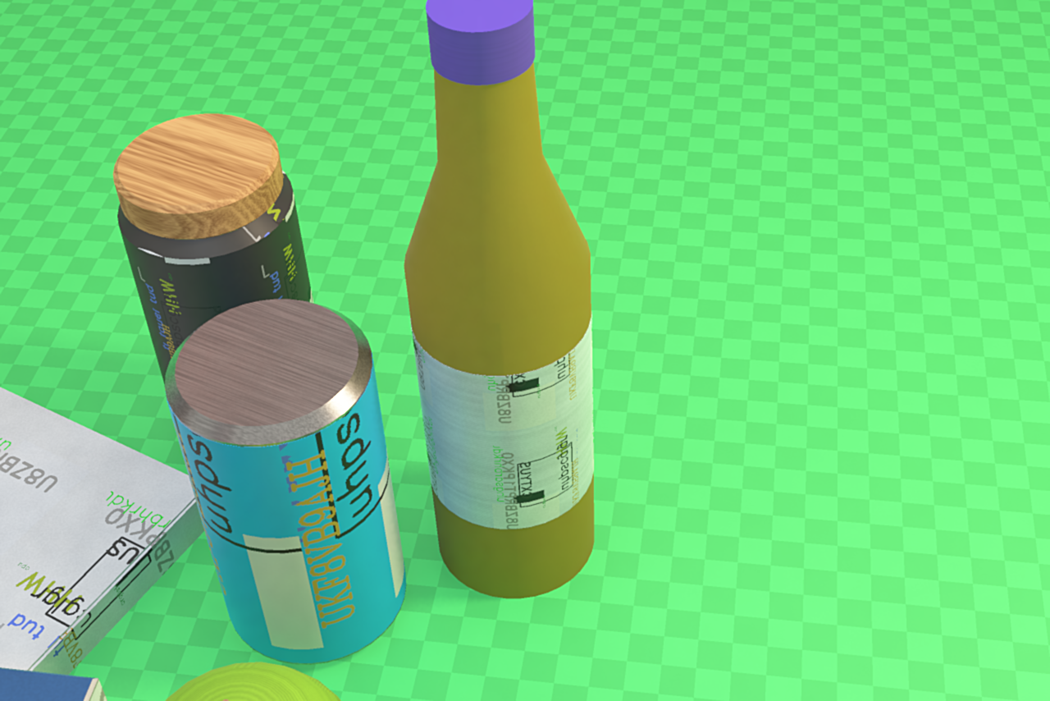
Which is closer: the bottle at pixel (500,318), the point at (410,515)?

The bottle at pixel (500,318) is in front.

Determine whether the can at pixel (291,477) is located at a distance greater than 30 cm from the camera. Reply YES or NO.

YES

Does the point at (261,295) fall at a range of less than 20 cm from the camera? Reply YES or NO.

NO

